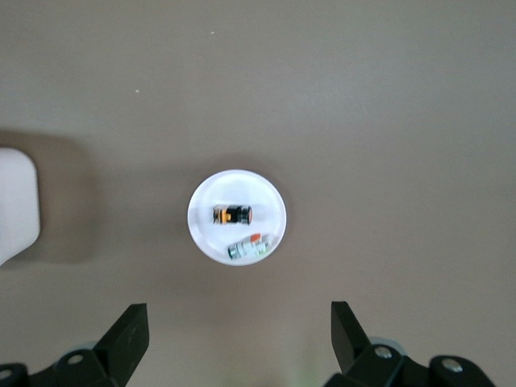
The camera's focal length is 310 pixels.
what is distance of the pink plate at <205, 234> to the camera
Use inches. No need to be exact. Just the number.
24
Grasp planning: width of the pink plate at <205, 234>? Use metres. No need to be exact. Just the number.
0.19
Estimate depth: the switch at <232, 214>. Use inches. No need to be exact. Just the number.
22
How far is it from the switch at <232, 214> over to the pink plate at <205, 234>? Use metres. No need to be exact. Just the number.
0.08
